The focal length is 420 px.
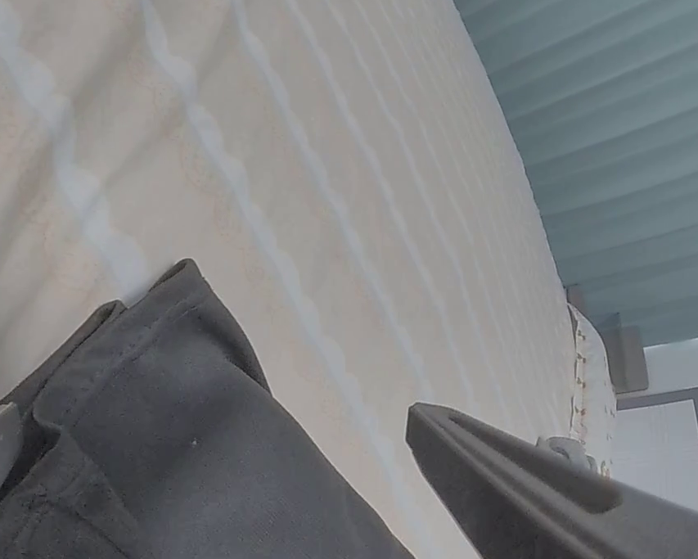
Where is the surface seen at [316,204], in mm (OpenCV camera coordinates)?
(-19, -46, 260)

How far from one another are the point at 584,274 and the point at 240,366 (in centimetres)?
198.8

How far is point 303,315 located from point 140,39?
16.4 centimetres

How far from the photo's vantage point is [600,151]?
1533 millimetres

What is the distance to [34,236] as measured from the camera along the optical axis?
0.113 metres

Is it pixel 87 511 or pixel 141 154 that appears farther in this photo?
pixel 141 154

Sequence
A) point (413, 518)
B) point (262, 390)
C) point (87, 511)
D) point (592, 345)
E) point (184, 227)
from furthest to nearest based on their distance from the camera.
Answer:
point (592, 345) → point (413, 518) → point (262, 390) → point (184, 227) → point (87, 511)

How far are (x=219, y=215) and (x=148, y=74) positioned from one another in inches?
2.93

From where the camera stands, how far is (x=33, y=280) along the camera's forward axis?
11.2 cm

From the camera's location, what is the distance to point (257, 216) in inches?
8.34

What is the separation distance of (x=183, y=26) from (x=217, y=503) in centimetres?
22.7

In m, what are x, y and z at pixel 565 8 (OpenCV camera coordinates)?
(0.807, -0.868, 1.280)

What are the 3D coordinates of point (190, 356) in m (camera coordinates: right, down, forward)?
(-0.060, 0.032, 0.159)

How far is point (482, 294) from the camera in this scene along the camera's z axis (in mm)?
545

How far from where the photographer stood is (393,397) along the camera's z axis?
30.8 cm

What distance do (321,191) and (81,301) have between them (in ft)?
0.562

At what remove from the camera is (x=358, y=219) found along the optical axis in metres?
0.301

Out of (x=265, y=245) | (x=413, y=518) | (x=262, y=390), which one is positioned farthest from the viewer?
(x=413, y=518)

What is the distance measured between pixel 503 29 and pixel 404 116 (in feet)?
4.222

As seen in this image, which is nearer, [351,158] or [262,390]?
[262,390]

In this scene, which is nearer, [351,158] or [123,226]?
[123,226]

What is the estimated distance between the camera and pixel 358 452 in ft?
0.864

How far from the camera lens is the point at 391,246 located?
34.0cm
